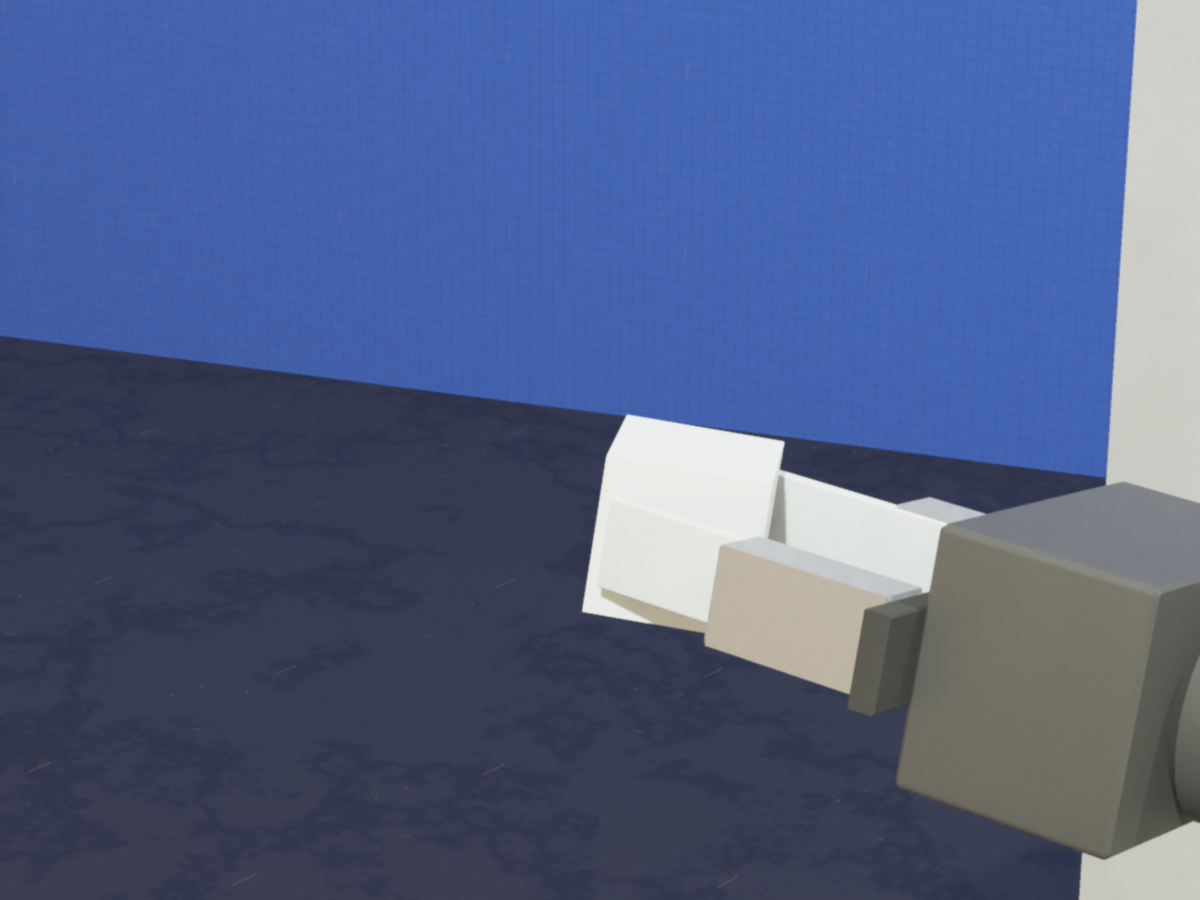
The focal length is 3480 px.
Input: Let me know the depth of the surface at 145,324.
Output: 3.70 m.
Input: Who's farther from the camera here, the surface at 1161,563 or the surface at 1147,858?
Output: The surface at 1147,858.
Input: What's the distance to the surface at 353,297 from the camera position?
Output: 3.60 m.
Input: what is distance of the surface at 372,657 to the camera
Output: 3.02 m.
Input: how far is the surface at 372,657 from the surface at 599,102 in real life
Output: 0.70 m.
